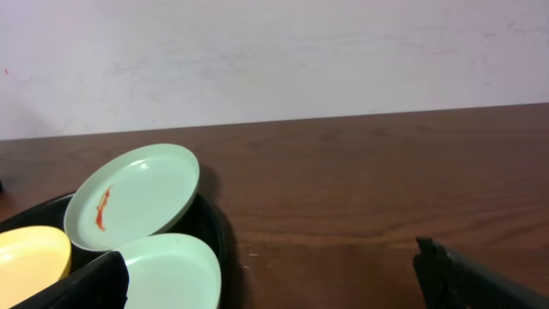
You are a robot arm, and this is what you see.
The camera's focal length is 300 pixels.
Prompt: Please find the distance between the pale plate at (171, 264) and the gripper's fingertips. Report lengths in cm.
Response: 24.1

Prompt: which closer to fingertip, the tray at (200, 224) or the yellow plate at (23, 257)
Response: tray

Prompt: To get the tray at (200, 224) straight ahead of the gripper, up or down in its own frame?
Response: down

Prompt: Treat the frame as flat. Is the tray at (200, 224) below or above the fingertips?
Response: above

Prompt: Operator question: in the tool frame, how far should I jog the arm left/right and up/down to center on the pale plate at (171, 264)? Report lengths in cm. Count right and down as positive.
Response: -9.6, 15.1

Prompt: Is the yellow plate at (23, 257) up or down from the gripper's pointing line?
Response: down

